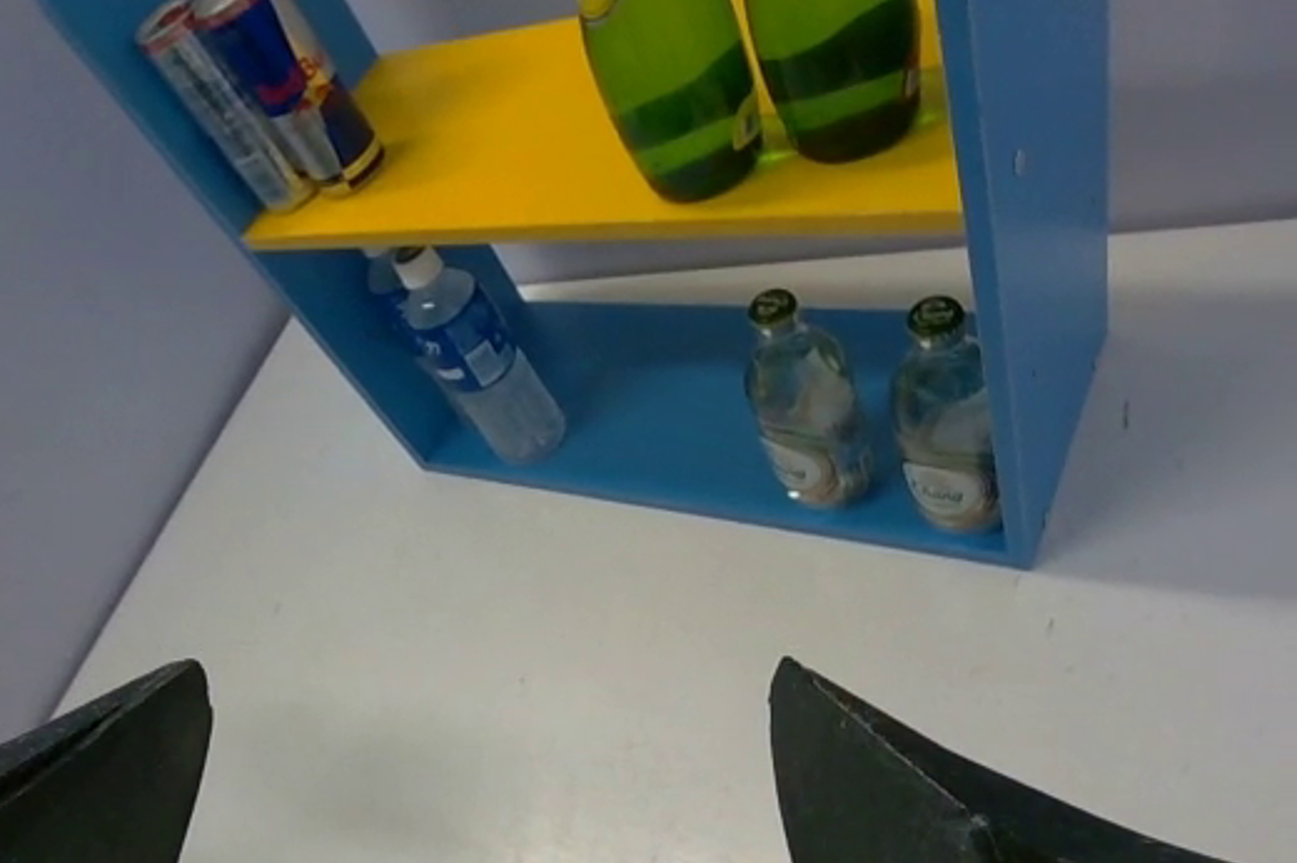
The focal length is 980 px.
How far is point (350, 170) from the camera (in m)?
0.636
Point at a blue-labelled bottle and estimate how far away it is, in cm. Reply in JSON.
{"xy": [490, 382], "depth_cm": 73.9}
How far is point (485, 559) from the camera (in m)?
0.795
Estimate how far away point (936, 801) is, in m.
0.089
